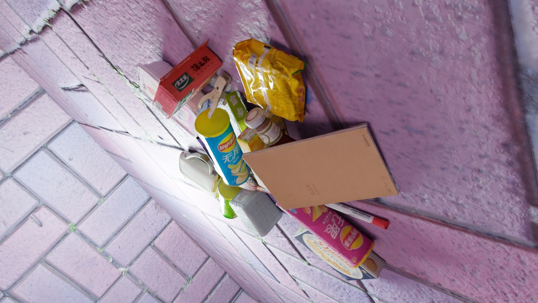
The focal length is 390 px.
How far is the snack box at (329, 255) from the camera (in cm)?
93.1
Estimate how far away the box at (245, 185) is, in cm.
100.6
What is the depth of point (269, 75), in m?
0.541
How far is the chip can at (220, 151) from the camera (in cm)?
83.9
